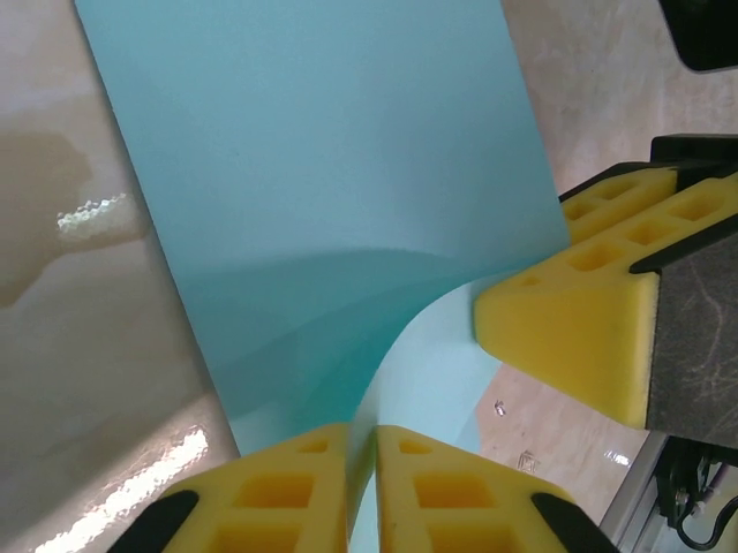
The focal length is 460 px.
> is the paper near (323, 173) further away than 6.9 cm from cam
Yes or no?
yes
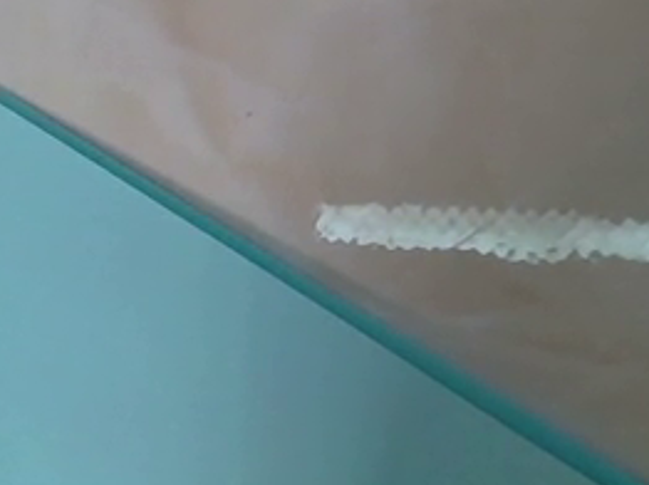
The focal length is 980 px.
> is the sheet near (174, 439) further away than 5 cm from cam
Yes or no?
yes
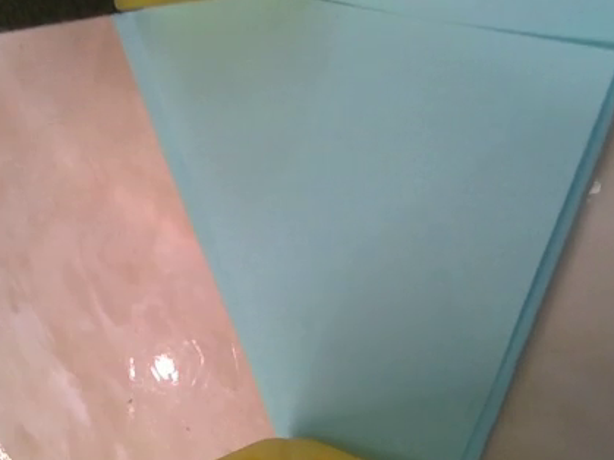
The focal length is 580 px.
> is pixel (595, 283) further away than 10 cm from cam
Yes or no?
no
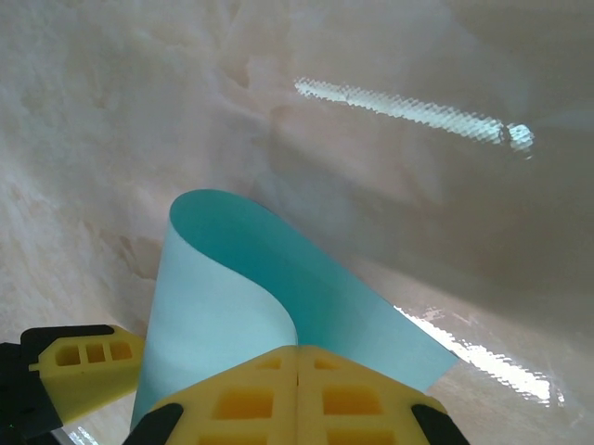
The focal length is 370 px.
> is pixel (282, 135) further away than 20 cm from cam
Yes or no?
no
